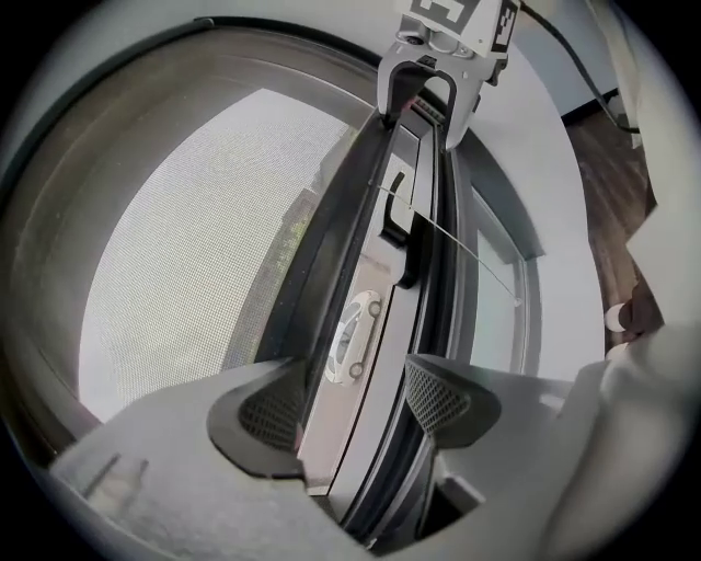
The spot at (471, 229) has a depth from the camera of 21.5 centimetres.
Of the spot at (415, 292) and the spot at (480, 228), the one farther from the camera is the spot at (480, 228).
The spot at (439, 344) is at a depth of 15.2 centimetres.
A straight line from the spot at (449, 316) to the spot at (439, 344) would be 3.2 centimetres long.
The camera depth at the spot at (449, 316) is 16.1 centimetres.
In this image, the depth of the spot at (456, 331) is roughly 15.4 centimetres.
From the spot at (415, 292) to the spot at (456, 331) it is 6.2 centimetres.
Straight-line distance, the spot at (480, 228) to the spot at (468, 377): 76.8 centimetres.
